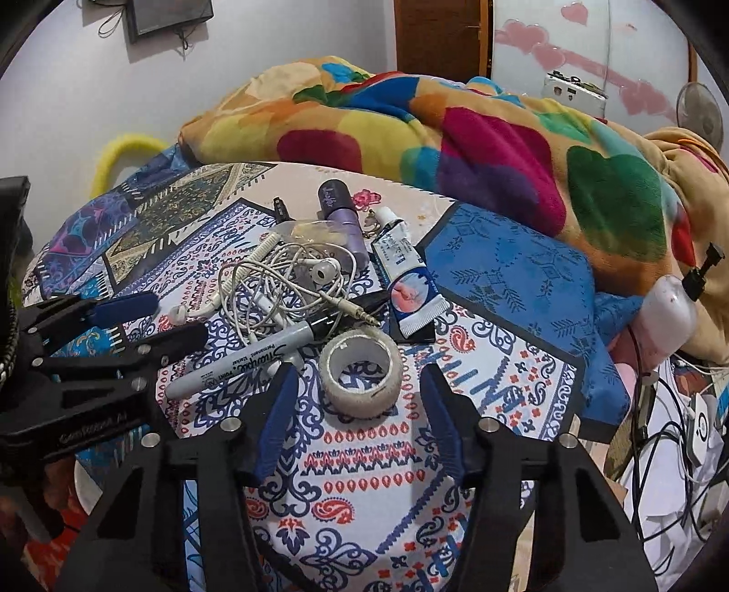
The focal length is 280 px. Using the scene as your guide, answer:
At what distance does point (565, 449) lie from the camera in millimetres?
55

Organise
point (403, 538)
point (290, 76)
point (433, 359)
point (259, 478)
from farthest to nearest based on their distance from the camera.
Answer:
point (290, 76) → point (433, 359) → point (403, 538) → point (259, 478)

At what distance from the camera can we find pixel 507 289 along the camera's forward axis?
0.528 ft

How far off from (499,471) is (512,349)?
0.318ft

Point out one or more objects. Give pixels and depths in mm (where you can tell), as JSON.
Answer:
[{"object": "purple bottle", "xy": [342, 214], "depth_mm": 187}, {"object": "tape roll", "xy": [360, 374], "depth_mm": 137}, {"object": "clear plastic wrapper", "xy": [315, 232]}, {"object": "cream tube", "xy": [406, 282], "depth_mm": 155}, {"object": "grey marker", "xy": [246, 360], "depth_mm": 124}, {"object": "pump bottle", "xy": [670, 314]}]

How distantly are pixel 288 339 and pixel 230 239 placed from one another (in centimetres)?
13.6

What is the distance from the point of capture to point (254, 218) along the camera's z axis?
0.771ft

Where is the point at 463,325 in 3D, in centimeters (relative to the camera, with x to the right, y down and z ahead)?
(6.0, 1.3, 14.9)

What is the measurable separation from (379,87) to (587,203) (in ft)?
1.16

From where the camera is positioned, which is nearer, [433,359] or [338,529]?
[338,529]

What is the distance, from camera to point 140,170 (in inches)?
18.10

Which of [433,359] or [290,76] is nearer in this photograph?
[433,359]

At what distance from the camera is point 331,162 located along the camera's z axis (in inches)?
12.83

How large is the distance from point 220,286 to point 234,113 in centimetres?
45.7

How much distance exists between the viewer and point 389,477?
104 mm

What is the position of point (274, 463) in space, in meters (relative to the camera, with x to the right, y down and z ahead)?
(-0.026, 0.051, 0.075)

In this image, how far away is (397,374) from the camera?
113mm

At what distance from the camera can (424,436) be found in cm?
11.4
